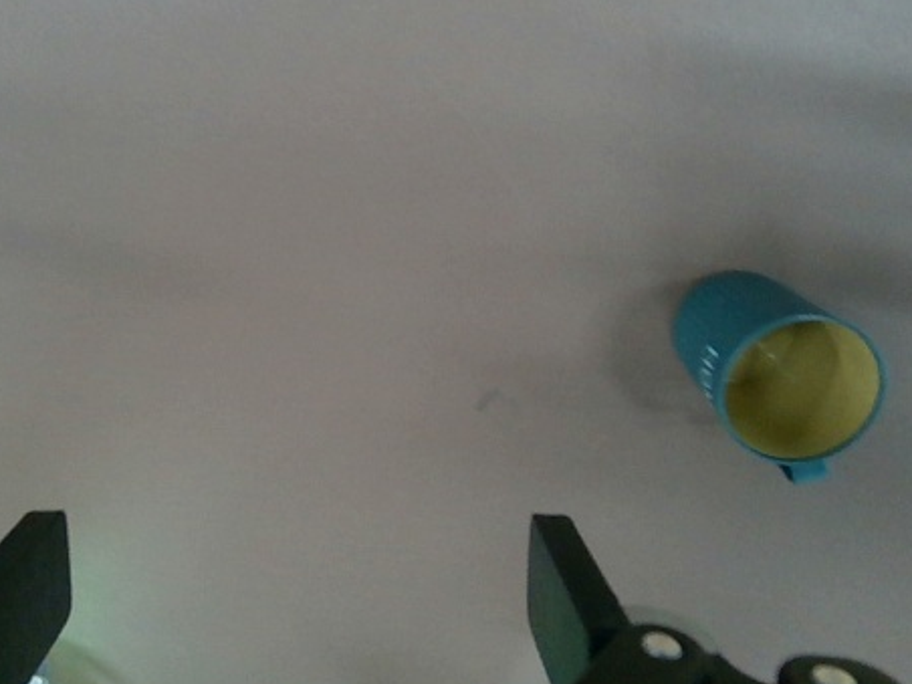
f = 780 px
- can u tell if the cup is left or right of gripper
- Right
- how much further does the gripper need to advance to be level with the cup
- 290 mm
